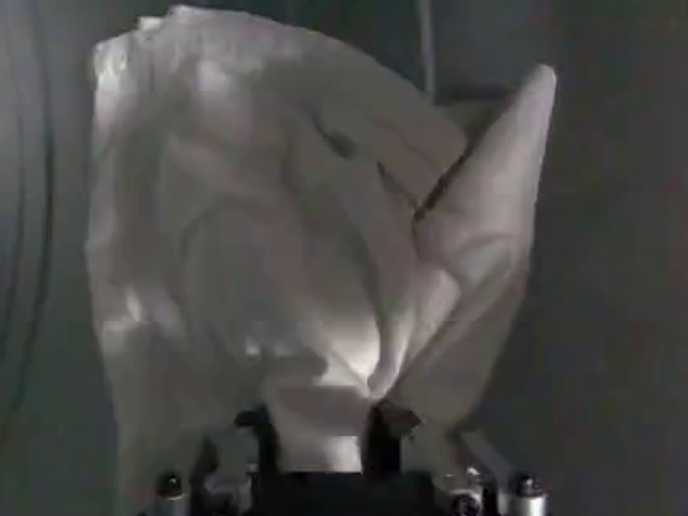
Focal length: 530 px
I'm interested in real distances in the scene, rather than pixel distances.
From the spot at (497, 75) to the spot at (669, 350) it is 143 mm.
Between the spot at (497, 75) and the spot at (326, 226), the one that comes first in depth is the spot at (326, 226).
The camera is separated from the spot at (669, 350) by 243 mm.
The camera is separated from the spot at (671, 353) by 243 mm.
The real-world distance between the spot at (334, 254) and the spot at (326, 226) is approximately 11 mm.
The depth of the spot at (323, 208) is 197 mm.
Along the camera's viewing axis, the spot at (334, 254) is 195 mm out.
